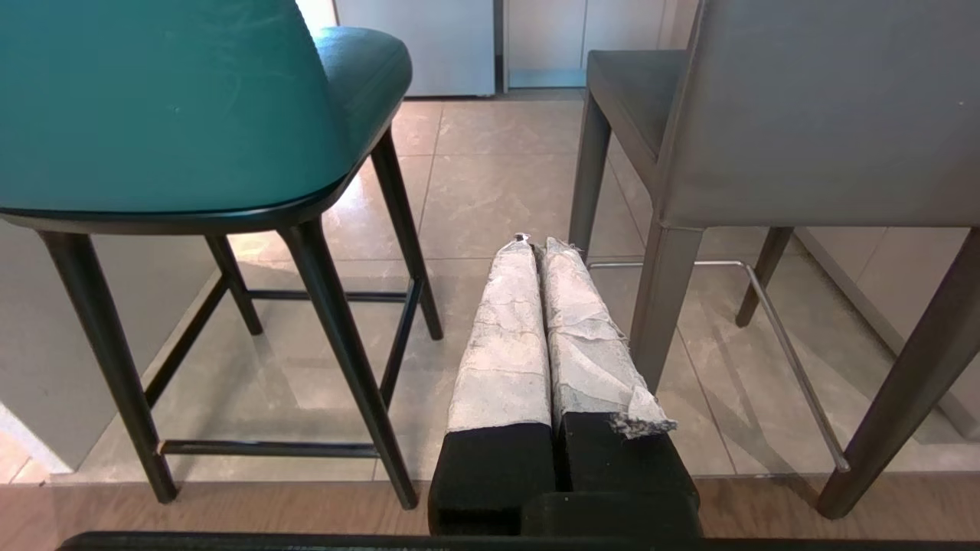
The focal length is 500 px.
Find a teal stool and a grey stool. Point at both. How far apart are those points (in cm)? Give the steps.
Teal stool: pixel (153, 107), depth ~ 36.7 cm
Grey stool: pixel (826, 115), depth ~ 39.1 cm
Gap across the image ~ 52.1 cm
Depth gap = 39.1 - 36.7 = 2.4 cm
Total distance = sqrt(gap across the image**2 + depth gap**2) = sqrt(52.1**2 + 2.4**2) = 52.2 cm
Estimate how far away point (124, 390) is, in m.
0.67
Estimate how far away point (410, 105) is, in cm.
219.8
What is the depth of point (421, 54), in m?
2.12
